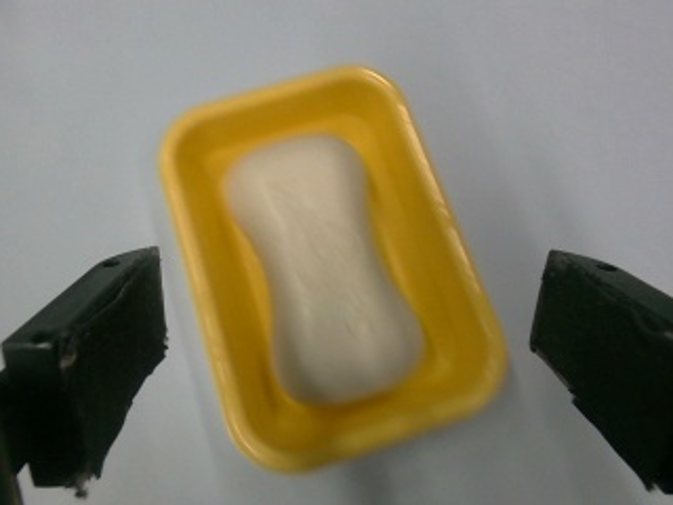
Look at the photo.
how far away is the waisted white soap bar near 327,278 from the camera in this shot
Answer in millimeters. 145 mm
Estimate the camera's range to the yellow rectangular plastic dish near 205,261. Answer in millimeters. 153 mm
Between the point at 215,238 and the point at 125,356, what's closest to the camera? The point at 125,356
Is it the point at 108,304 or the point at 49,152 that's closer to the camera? The point at 108,304
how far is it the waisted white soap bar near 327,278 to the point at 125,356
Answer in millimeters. 78 mm
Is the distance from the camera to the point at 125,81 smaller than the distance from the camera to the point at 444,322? No
